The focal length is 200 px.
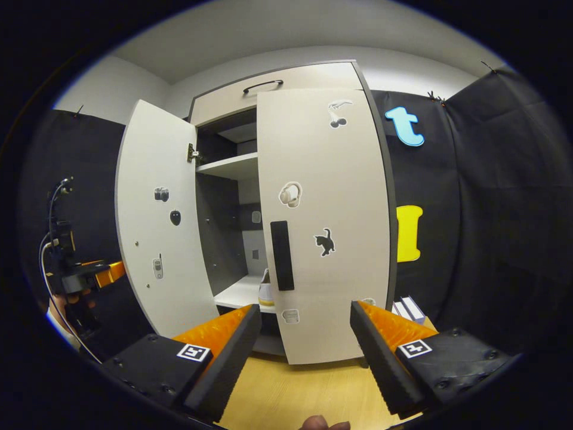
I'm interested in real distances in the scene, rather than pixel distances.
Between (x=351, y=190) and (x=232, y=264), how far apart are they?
20.41 inches

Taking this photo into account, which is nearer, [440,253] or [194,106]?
[194,106]

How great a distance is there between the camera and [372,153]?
0.353 metres

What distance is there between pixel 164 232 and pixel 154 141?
24.0cm

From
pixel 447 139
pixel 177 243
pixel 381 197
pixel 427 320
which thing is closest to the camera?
pixel 381 197

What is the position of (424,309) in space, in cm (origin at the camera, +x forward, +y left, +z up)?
(77.7, -80.1, -63.5)

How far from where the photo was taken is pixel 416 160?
76.7 centimetres

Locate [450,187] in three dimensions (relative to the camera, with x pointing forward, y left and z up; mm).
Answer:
(718, -849, 171)

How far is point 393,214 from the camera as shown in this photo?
35.0cm

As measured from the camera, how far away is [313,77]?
380mm

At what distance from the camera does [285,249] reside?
37.3 cm

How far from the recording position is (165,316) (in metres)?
0.311

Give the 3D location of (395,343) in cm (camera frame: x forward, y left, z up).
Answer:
(6.6, -5.5, -7.6)

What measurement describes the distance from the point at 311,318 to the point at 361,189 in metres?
0.342

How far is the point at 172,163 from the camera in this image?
1.322 feet

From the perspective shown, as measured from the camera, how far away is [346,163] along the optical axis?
1.184 ft

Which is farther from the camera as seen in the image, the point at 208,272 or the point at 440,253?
the point at 440,253

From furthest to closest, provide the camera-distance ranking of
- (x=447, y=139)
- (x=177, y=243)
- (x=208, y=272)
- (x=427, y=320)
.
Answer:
(x=447, y=139) > (x=427, y=320) > (x=208, y=272) > (x=177, y=243)

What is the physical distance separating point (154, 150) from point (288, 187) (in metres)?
0.329

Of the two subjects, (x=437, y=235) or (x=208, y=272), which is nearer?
(x=208, y=272)

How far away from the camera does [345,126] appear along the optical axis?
35.8 centimetres

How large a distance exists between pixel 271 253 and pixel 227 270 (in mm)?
340

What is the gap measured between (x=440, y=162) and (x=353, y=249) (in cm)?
85.5
